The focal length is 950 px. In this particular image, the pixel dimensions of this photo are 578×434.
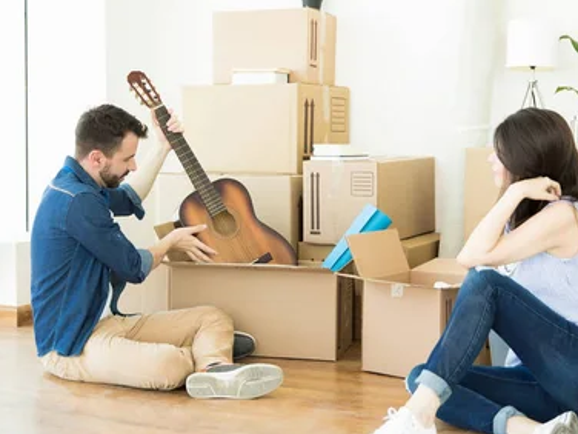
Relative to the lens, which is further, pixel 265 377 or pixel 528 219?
pixel 265 377

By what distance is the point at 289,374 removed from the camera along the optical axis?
323cm

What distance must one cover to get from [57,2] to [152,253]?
1816 millimetres

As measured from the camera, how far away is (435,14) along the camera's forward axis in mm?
4219

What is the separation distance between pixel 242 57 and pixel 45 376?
62.1 inches

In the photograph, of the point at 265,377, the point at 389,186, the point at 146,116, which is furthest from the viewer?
the point at 146,116

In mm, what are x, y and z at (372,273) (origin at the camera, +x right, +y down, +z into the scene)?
(277, 185, 3148)

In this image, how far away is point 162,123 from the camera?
3369mm

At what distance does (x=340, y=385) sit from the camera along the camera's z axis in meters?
3.08

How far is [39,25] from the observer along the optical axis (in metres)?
4.53

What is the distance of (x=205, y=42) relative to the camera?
4.73m

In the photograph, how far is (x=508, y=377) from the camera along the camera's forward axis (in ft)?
8.24

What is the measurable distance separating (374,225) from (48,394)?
1215 millimetres

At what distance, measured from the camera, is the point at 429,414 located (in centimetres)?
233

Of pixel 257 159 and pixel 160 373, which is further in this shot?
pixel 257 159

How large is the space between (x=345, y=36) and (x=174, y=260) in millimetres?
1492

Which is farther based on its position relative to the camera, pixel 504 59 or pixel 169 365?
pixel 504 59

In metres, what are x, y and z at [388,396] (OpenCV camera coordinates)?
(0.31, 0.55, 2.94)

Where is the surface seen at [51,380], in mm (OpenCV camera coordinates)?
(-770, 531, 3169)

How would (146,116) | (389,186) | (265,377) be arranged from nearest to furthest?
(265,377)
(389,186)
(146,116)

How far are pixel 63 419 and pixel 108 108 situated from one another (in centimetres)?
98

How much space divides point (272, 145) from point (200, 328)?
927 millimetres

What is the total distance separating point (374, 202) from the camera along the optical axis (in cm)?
356
